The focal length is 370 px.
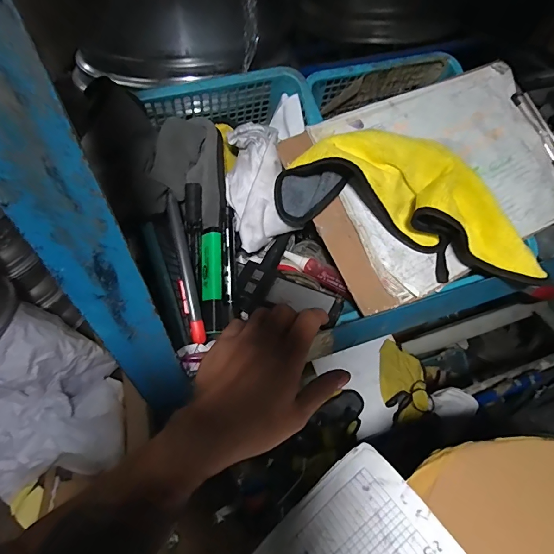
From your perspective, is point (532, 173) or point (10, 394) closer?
point (532, 173)

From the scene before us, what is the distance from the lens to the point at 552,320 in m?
1.073

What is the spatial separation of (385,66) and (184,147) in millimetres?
287

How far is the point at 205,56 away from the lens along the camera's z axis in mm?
660

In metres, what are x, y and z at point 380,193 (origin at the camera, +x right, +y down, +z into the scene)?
(0.106, -0.085, 0.376)

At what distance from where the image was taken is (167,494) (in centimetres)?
28.1

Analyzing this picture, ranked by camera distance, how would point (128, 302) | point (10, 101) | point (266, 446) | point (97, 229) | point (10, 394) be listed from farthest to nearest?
point (10, 394) > point (266, 446) > point (128, 302) > point (97, 229) > point (10, 101)

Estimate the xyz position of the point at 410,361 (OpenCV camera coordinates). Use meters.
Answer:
(0.348, 0.222, 0.960)

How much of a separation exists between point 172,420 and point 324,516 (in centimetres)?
21.9

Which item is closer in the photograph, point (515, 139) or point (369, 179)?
point (369, 179)

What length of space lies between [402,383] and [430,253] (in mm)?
587

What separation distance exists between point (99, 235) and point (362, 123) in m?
0.346

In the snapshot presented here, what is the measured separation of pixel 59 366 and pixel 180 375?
1371 millimetres

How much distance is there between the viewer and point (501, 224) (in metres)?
0.389

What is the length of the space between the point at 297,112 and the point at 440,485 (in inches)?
17.84

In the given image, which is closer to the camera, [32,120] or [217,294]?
[32,120]

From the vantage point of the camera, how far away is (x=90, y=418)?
4.571ft

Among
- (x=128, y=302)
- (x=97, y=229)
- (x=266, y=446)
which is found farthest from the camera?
(x=266, y=446)

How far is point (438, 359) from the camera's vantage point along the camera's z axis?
146.7 centimetres

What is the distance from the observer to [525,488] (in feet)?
1.375

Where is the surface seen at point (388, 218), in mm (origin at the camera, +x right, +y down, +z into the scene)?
(120, -63, 396)

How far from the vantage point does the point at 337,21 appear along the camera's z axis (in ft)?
3.286

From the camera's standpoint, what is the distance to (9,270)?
1.553 metres
